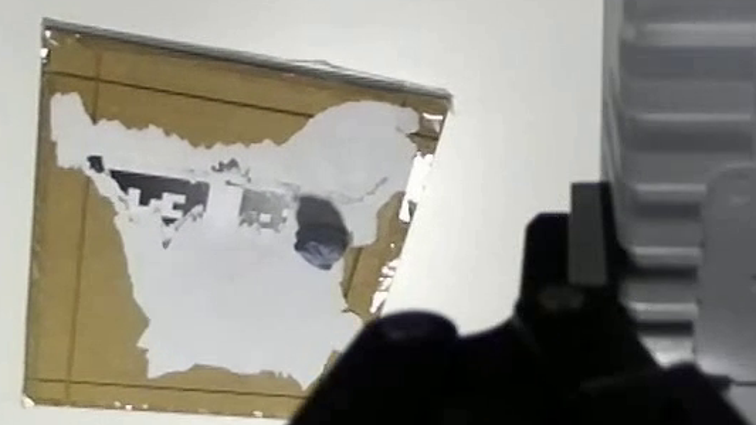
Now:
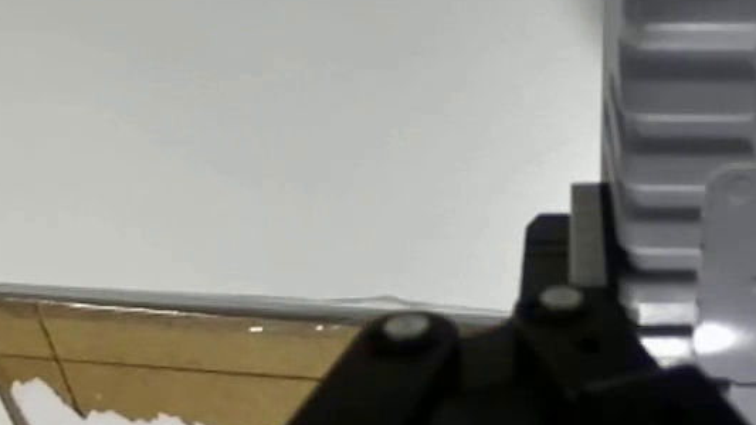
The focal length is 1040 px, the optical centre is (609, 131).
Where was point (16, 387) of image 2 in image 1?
[56, 97]
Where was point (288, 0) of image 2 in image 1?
out of view
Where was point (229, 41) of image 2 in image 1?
out of view
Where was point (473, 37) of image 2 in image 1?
out of view
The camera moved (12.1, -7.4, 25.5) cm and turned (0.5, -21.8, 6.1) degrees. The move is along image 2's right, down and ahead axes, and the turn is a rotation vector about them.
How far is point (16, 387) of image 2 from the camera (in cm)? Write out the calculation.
Match in image 1: (56, 97)
Lens distortion: small
With the camera's turn undone = (56, 97) rotated by (-0.5, 21.8, -6.1) degrees = (495, 142)
Disparity in x = 495 − 16 = 479 px
Pixels from centre = 495 − 609 = -114 px
Depth = (focal length × move right − pixels from centre × move ahead) ÷ disparity = (1040 × 12.1 − (-114) × 25.5) ÷ 479 = (12584 − (-2907)) ÷ 479 = 15491 ÷ 479 = 32.3 cm
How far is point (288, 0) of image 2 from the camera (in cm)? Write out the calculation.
Match in image 1: out of view, so can't triangulate
Depth by eye ≈ 23.8 cm
